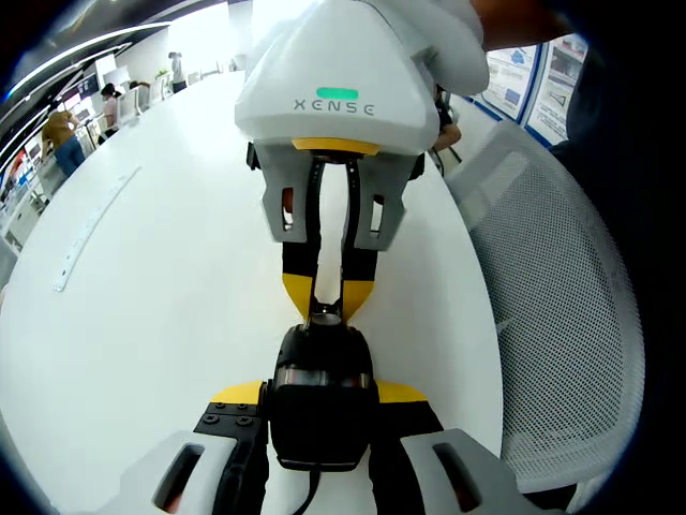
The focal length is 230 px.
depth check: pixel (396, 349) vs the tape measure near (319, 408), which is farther pixel (396, 349)
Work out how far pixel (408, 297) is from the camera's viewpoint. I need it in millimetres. 201 millimetres
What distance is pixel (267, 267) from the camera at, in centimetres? 20.7 centimetres
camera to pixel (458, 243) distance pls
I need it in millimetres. 246 millimetres
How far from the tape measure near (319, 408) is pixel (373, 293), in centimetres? 13.6 centimetres
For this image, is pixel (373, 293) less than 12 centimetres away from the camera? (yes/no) no
